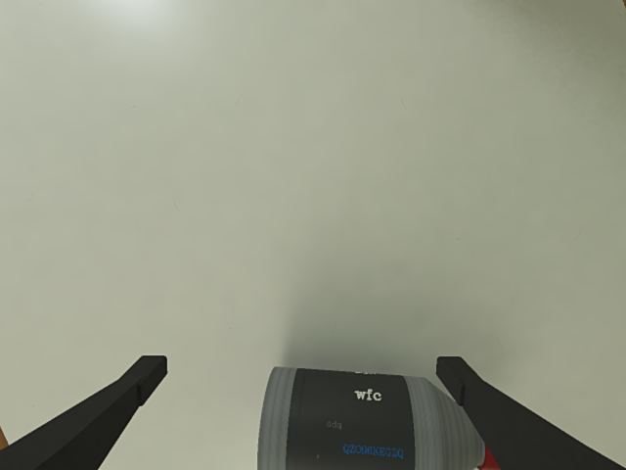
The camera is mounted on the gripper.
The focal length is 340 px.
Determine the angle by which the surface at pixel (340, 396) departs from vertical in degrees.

About 27 degrees.

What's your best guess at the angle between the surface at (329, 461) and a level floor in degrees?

About 4 degrees.

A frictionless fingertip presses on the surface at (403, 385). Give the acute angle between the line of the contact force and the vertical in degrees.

About 84 degrees.

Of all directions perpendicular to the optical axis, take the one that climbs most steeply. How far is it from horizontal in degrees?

About 6 degrees.

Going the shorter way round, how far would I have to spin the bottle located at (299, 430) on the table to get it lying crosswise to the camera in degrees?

About 2 degrees.

